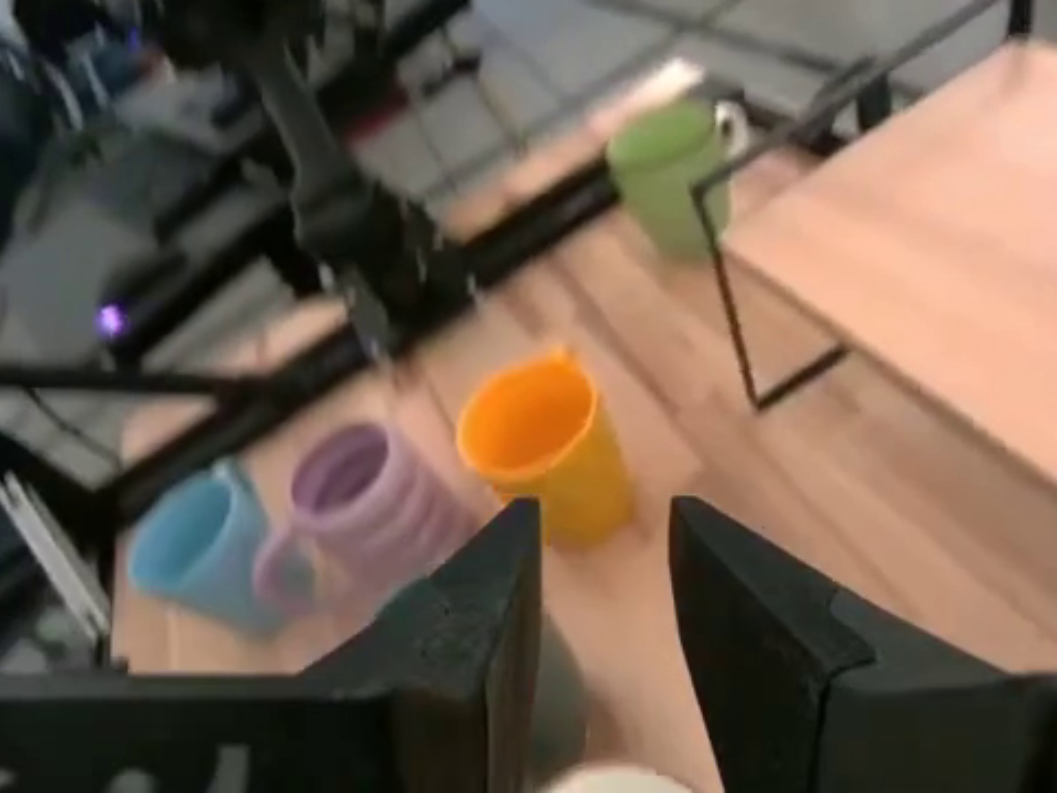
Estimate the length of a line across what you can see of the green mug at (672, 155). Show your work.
Real span ~ 10.8 cm
Opposite edges: (645, 231), (694, 99)
Span in the image = sqrt((694 - 645)**2 + (231 - 99)**2) = 141 px
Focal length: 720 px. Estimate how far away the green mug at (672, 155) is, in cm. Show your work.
Distance = focal length * real span / span in the image = 720 * 10.8 / 141 = 55.1 cm
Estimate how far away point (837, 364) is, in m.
0.47
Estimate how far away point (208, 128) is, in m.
0.92
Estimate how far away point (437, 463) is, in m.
0.56
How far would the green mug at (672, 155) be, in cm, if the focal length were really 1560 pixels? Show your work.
Distance = focal length * real span / span in the image = 1560 * 10.8 / 141 = 119.5 cm
